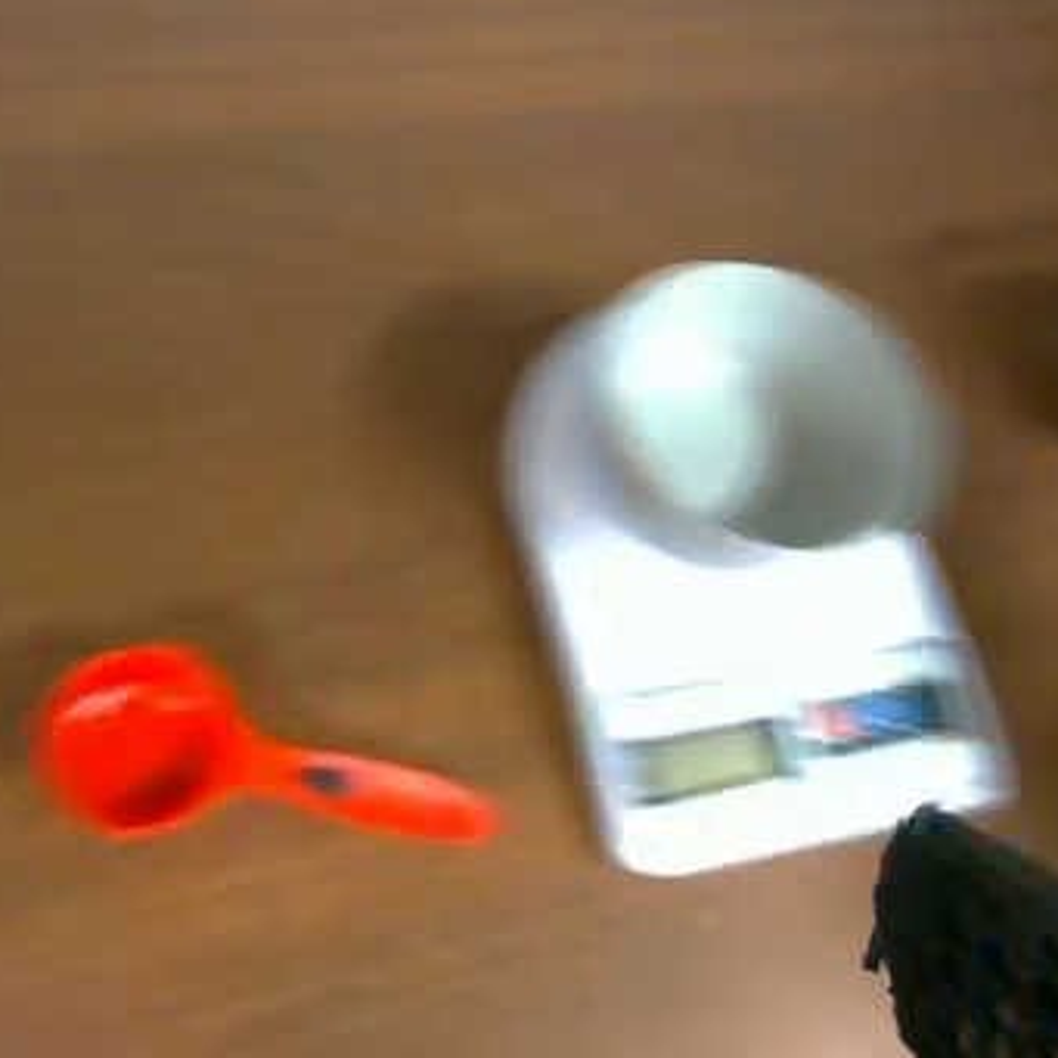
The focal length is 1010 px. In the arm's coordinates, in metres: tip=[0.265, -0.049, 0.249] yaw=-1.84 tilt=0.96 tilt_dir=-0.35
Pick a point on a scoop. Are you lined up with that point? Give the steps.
Scoop: pixel (147, 743)
Spot straight below the gripper: (316, 986)
Offset right in the image ~ -0.060 m
Offset up in the image ~ 0.070 m
Image right, in the arm's axes = (cos(yaw), sin(yaw)) = (cos(-1.84), sin(-1.84)) = (-0.266, -0.964)
Image up, in the arm's axes = (-sin(yaw), cos(yaw)) = (0.964, -0.266)
Move = offset right * image right + offset up * image up = -0.060 * (-0.266, -0.964) + 0.070 * (0.964, -0.266) = (0.083, 0.039) m
Target = tip + move = (0.265, -0.049) + (0.083, 0.039) = (0.348, -0.010) m
Distance to move = sqrt(0.083**2 + 0.039**2) = 0.092 m
Lined up (within 0.02 m)? 0.092 >= 0.02, so no
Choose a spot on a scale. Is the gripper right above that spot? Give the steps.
Scale: pixel (774, 674)
Spot straight below the gripper: (316, 986)
Offset right in the image ~ 0.163 m
Offset up in the image ~ 0.107 m
Image right, in the arm's axes = (cos(yaw), sin(yaw)) = (cos(-1.84), sin(-1.84)) = (-0.266, -0.964)
Image up, in the arm's axes = (-sin(yaw), cos(yaw)) = (0.964, -0.266)
Move = offset right * image right + offset up * image up = 0.163 * (-0.266, -0.964) + 0.107 * (0.964, -0.266) = (0.060, -0.186) m
Target = tip + move = (0.265, -0.049) + (0.060, -0.186) = (0.325, -0.235) m
Distance to move = sqrt(0.060**2 + (-0.186)**2) = 0.195 m
Lined up (within 0.02 m)? 0.195 >= 0.02, so no
